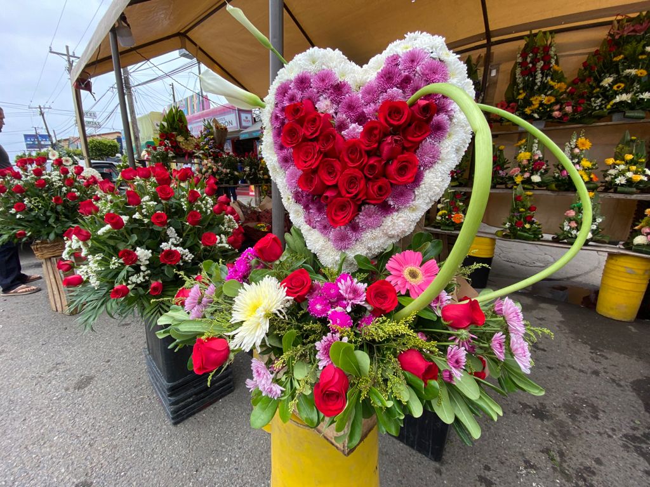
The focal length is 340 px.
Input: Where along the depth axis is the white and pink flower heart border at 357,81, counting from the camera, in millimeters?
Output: Approximately 831 mm.
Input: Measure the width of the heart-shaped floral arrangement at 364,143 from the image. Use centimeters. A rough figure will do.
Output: Approximately 46 cm.
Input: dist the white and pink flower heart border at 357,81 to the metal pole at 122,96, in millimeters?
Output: Approximately 2290 mm.
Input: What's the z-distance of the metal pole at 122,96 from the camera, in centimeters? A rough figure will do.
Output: Approximately 241 cm.
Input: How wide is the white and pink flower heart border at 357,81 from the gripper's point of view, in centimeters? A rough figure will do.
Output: Approximately 47 cm.
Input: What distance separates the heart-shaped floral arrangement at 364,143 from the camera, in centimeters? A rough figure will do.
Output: Approximately 74 cm.
